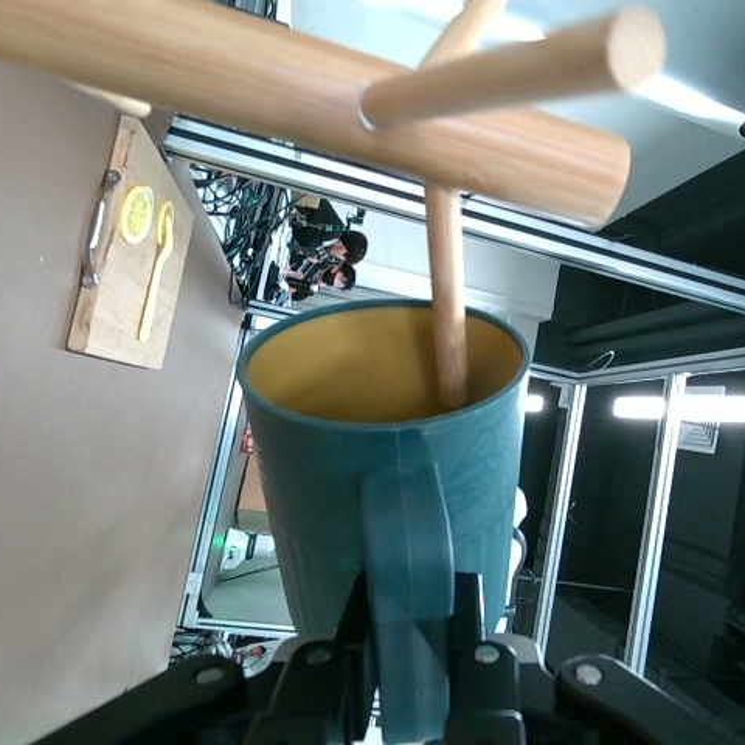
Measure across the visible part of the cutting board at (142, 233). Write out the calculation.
Physical span ≈ 23.6 cm
Endpoints: (113, 359), (160, 158)
Span in pixels = √((160 - 113)² + (359 - 158)²) = 206 px
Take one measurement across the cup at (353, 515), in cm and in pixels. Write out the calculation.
Physical span ≈ 6.7 cm
Endpoints: (268, 508), (511, 530)
Span in pixels = √((511 - 268)² + (530 - 508)²) = 244 px
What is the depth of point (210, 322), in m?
1.304
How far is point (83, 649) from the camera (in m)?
0.835
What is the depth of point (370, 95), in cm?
13.3
